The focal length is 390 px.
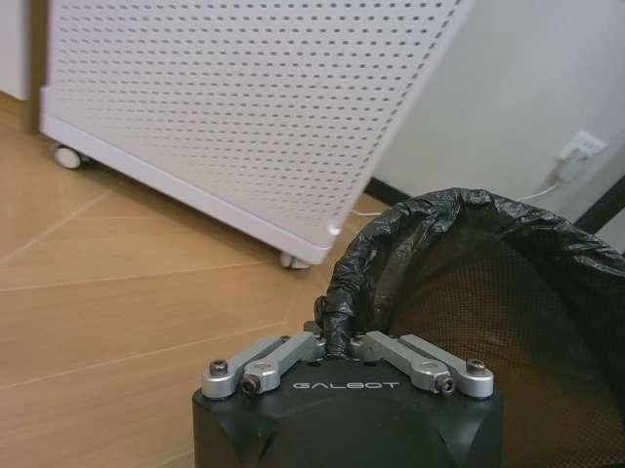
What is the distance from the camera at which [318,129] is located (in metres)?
0.586

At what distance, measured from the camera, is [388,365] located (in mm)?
149

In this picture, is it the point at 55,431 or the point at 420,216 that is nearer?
the point at 420,216

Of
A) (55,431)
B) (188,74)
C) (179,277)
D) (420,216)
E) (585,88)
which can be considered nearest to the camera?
(420,216)

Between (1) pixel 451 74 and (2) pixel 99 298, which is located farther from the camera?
(1) pixel 451 74

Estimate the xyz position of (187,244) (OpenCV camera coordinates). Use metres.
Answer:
(-0.235, 0.010, 0.719)

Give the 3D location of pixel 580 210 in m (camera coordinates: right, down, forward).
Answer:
(0.764, -0.083, 1.096)

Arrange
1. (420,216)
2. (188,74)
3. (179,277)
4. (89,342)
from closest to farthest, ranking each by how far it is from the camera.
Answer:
1. (420,216)
2. (89,342)
3. (188,74)
4. (179,277)

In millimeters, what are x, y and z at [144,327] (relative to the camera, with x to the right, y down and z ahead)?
(-245, 127, 554)

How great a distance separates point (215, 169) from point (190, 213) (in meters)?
0.167

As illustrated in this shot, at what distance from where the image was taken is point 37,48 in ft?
2.109

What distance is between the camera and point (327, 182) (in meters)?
0.632

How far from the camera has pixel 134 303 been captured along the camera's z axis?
576 mm

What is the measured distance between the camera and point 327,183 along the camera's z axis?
0.633 m

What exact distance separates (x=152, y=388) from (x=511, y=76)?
103.7 centimetres

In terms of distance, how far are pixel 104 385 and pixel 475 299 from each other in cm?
45.1

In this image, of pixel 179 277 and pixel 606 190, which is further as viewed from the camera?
pixel 606 190

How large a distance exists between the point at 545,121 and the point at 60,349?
45.27 inches

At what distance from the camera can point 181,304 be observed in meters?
0.611

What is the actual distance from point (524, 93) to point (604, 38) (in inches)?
7.33

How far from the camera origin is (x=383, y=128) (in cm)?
57.2

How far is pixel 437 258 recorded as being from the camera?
242mm

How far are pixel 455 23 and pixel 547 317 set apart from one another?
0.420 meters
